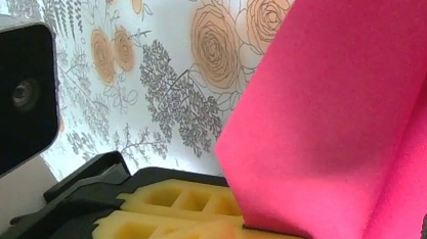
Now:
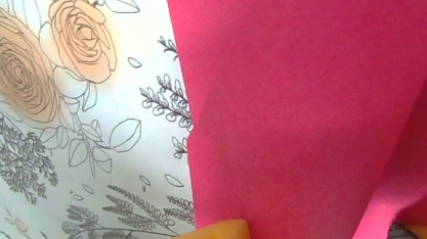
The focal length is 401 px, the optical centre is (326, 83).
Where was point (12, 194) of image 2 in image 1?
[184, 148]
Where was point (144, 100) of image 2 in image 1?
hidden
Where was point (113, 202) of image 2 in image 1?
hidden
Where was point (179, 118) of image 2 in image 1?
hidden
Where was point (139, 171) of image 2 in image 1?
hidden
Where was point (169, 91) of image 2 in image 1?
hidden
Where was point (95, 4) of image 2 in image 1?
out of view
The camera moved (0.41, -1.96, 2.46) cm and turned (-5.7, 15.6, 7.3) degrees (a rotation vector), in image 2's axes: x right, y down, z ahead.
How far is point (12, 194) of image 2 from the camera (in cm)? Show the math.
Match in image 1: (184, 148)
Lens distortion: too large to triangulate
Depth ~ 17.3 cm
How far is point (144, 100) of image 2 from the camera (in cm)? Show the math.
Match in image 1: hidden, so can't triangulate
Depth ~ 11.1 cm
